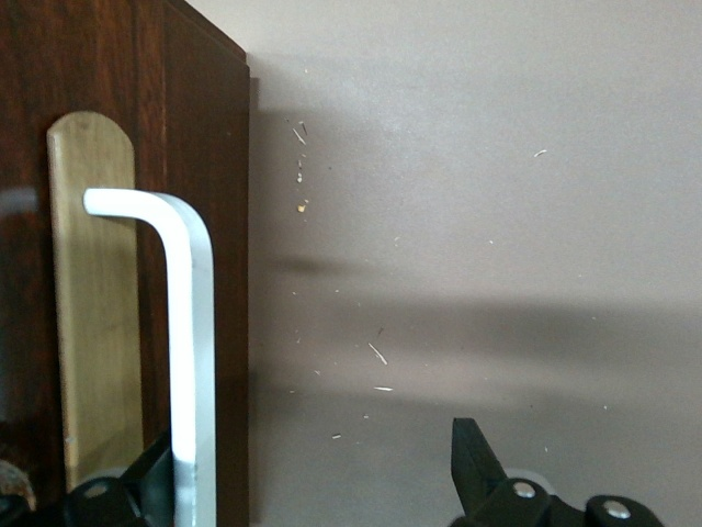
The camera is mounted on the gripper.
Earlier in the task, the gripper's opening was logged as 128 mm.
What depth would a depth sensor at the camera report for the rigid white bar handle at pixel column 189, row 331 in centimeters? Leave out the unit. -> 11.4
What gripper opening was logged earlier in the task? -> The gripper's opening was logged as 128 mm.
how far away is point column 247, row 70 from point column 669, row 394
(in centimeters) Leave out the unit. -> 30.8
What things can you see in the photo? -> There is a dark brown wooden panel with a light wood strip and a white bar handle on it, a pale surface with small bits scattered on it, and black gripper parts at the bottom edge.
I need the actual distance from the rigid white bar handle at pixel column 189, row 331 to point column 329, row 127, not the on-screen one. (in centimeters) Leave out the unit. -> 17.8
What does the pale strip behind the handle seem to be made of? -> Light-coloured wood
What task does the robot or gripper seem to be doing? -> It seems to be reaching for the bar handle, perhaps to pull something open.
